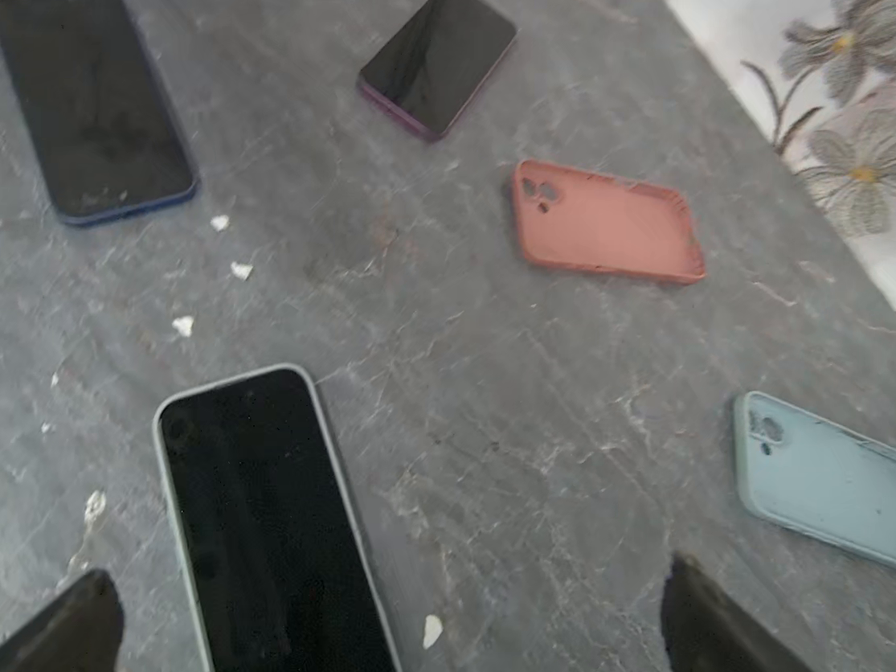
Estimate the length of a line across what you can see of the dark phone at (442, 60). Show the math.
Actual span ~ 7.1 cm
Opposite edges: (400, 29), (478, 88)
Span in pixels = sqrt((478 - 400)**2 + (88 - 29)**2) = 98 px
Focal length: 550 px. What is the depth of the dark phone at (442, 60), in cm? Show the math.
Distance from the camera = focal length * actual span / span in pixels = 550 * 7.1 / 98 = 39.8 cm
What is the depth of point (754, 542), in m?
0.322
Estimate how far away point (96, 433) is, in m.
0.243
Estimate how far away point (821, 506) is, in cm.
34.4
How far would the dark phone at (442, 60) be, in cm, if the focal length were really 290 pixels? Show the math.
Distance from the camera = focal length * actual span / span in pixels = 290 * 7.1 / 98 = 21.0 cm
